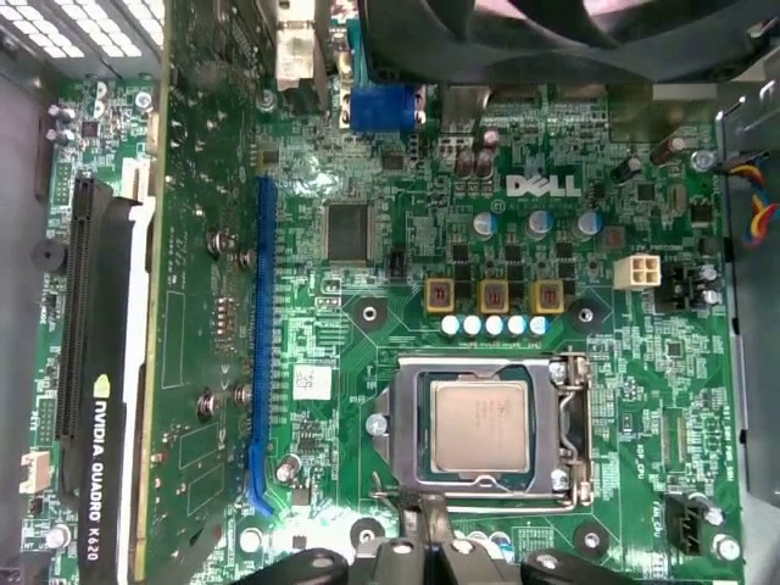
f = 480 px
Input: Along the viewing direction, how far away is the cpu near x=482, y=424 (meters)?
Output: 0.159 m
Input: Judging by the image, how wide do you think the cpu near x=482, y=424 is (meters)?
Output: 0.032 m
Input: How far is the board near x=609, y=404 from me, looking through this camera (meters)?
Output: 0.164 m
